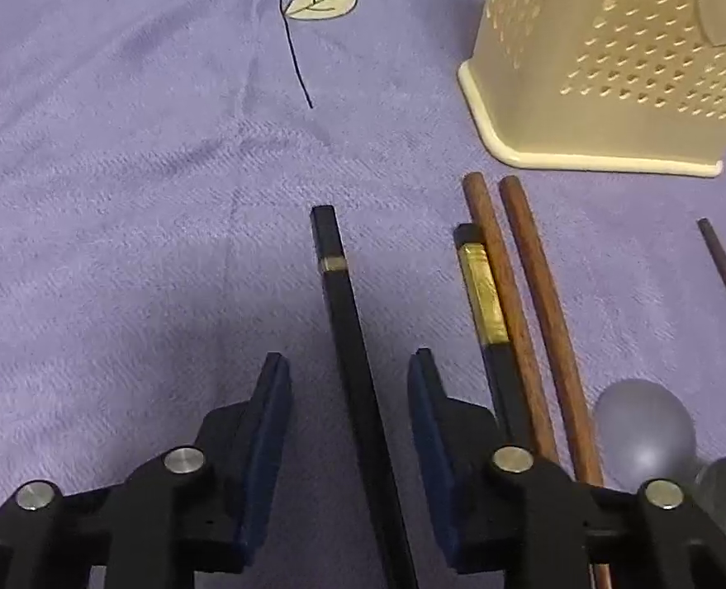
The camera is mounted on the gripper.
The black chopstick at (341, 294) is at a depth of 0.140 metres.
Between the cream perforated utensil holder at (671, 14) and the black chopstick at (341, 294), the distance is 0.134 metres.
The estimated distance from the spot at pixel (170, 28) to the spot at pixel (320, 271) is 0.141 metres.
